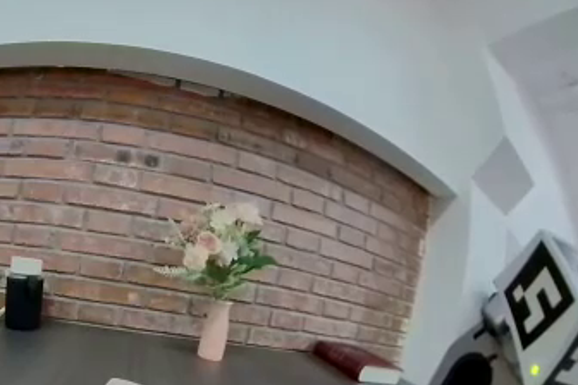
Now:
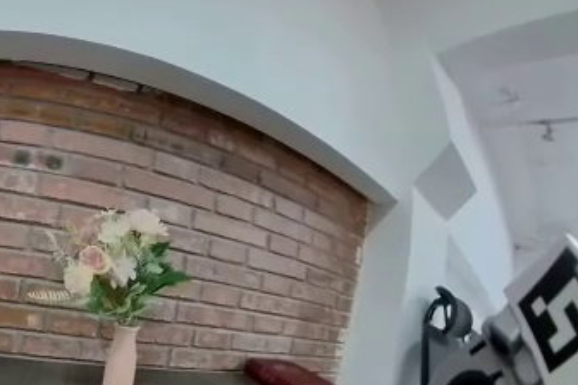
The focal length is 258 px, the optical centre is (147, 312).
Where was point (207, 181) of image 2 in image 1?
[284, 176]
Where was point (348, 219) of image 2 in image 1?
[411, 212]
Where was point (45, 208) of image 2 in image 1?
[145, 201]
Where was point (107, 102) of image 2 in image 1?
[194, 106]
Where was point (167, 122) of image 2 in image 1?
[247, 124]
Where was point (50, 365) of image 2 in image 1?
[148, 337]
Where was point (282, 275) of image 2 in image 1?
[351, 264]
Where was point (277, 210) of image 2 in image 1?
[346, 203]
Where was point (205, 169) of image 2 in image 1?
[282, 166]
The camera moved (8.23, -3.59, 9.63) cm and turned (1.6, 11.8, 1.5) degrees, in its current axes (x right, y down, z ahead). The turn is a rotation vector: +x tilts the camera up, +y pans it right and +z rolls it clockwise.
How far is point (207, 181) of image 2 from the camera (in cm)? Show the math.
Match in image 1: (284, 176)
Lens distortion: too large to triangulate
Depth by eye: about 60.5 cm
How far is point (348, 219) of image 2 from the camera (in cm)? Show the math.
Match in image 1: (411, 212)
Lens distortion: too large to triangulate
Depth by eye: about 76.0 cm
